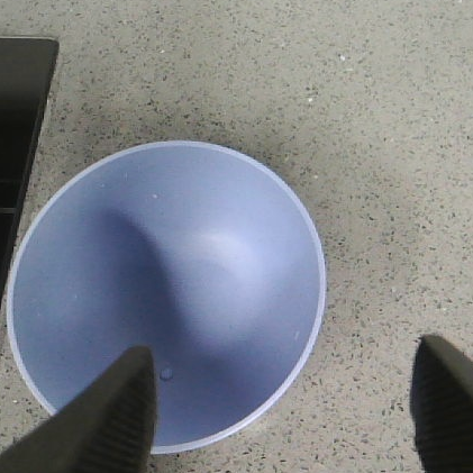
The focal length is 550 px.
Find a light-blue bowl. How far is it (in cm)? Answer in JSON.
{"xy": [175, 248], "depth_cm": 32.3}
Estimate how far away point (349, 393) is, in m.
0.308
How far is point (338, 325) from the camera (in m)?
0.322
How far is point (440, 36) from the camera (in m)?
0.393
